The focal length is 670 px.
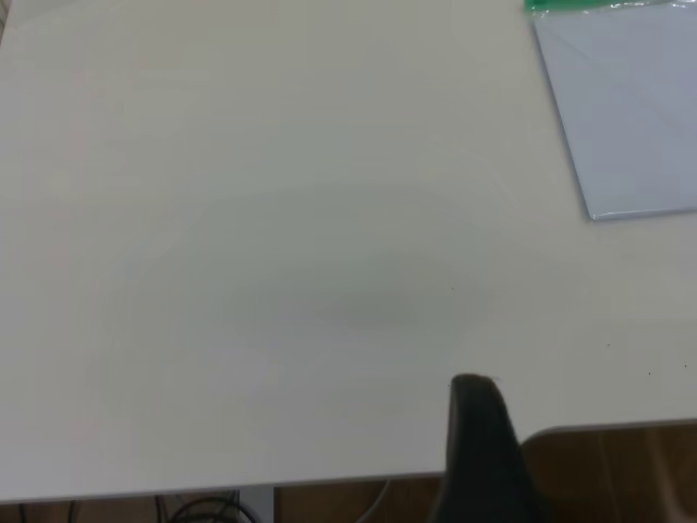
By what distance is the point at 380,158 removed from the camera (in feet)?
1.819

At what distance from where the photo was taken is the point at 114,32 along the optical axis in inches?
24.51

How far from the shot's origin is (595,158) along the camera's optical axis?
21.44 inches

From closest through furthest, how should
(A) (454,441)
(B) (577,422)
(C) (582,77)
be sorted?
1. (A) (454,441)
2. (B) (577,422)
3. (C) (582,77)

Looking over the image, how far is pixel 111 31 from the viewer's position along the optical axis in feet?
2.045

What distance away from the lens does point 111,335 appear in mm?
494

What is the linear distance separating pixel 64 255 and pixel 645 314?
440 millimetres

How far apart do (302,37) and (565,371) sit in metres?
0.374

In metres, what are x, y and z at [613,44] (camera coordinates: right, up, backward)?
(0.227, 0.199, -0.595)

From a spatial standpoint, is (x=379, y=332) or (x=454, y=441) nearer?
(x=454, y=441)

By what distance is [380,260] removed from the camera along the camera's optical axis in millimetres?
514

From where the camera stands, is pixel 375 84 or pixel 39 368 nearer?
pixel 39 368

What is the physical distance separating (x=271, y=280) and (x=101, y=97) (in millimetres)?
238

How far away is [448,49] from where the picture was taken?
1.979 ft

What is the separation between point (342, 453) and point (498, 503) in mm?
381

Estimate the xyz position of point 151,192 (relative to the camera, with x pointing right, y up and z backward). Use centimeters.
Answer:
(-16.6, 6.3, -54.6)

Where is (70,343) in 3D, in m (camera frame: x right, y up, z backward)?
(-0.209, -0.054, -0.491)

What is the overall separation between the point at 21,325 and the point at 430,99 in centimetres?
37.4

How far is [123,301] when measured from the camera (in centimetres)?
50.5

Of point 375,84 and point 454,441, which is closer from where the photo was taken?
point 454,441

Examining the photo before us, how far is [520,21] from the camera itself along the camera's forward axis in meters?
0.614

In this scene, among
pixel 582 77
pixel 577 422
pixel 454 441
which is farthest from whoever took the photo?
pixel 582 77

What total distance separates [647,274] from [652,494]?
28.49 inches
